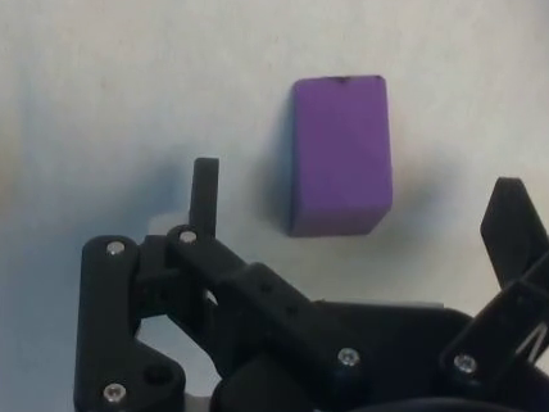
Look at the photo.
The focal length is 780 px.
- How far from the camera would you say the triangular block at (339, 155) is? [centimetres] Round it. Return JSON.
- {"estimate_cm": 24}
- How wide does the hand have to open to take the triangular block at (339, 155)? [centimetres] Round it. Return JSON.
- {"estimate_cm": 3}
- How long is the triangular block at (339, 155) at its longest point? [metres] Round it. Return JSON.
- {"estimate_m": 0.05}
